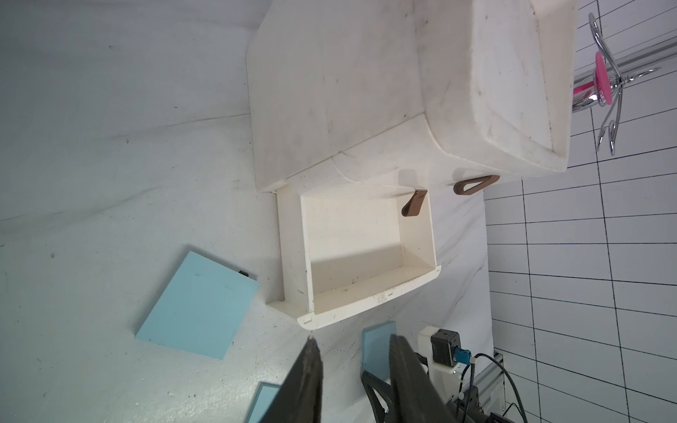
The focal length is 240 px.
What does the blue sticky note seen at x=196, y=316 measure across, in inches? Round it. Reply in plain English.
I'd put it at 3 in.

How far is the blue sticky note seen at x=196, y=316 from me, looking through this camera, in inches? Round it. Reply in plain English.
The blue sticky note seen at x=196, y=316 sits about 9 in away.

